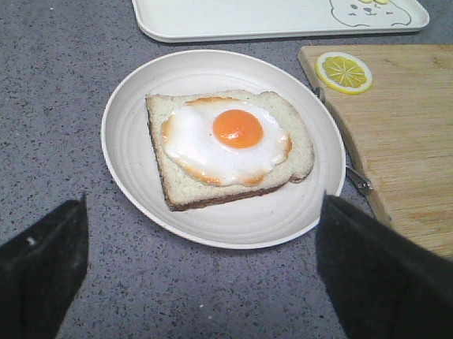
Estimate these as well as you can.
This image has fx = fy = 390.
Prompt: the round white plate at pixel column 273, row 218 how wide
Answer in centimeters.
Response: That'd be about 20 centimeters.

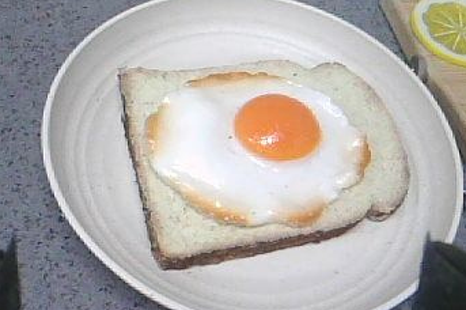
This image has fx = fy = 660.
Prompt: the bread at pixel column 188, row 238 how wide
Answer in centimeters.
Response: That'd be about 13 centimeters.

